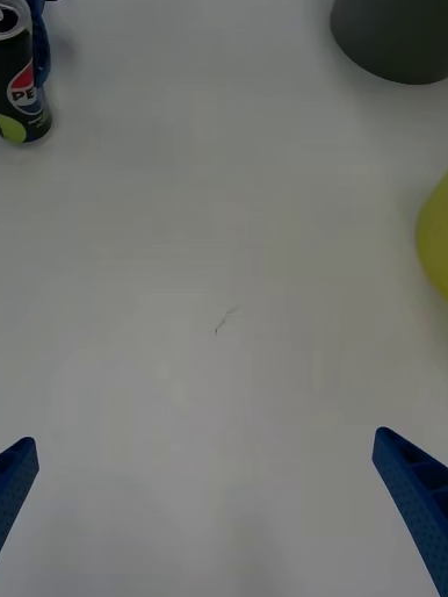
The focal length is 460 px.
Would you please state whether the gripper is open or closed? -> The gripper is open, as its two blue fingers are spread well apart.
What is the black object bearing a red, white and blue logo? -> A Pepsi drink can.
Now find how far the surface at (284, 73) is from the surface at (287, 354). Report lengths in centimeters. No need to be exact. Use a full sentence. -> Between the surface at (287, 354) and the surface at (284, 73), the distance is 31 centimeters.
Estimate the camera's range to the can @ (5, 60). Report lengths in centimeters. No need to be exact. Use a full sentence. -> The photo places the can @ (5, 60) at a depth of 32 centimeters.
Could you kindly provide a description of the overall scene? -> The view shows a mostly empty, pale surface with a small dark mark near its centre. A black can with a blue item beside it stands at the upper left, while a dark grey rounded object and a yellow-green rounded object are partly visible along the right side. Two blue gripper fingers enter from the lower left and lower right edges.
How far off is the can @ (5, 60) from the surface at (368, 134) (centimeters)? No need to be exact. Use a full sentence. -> The surface at (368, 134) and the can @ (5, 60) are 34 centimeters apart.
